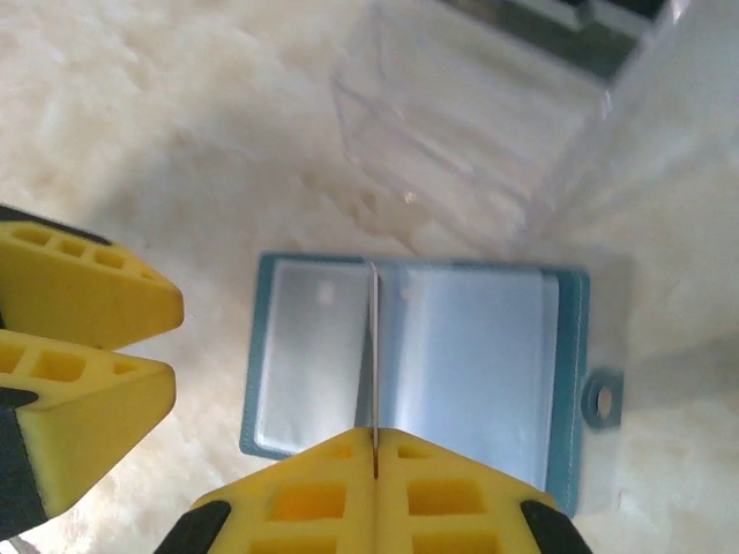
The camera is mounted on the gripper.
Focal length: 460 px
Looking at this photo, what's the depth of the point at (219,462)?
I'd estimate 9.4 inches.

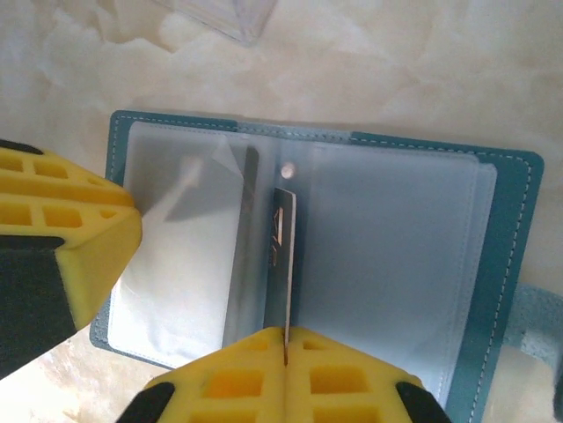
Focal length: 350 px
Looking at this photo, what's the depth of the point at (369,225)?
I'd estimate 4.7 inches.

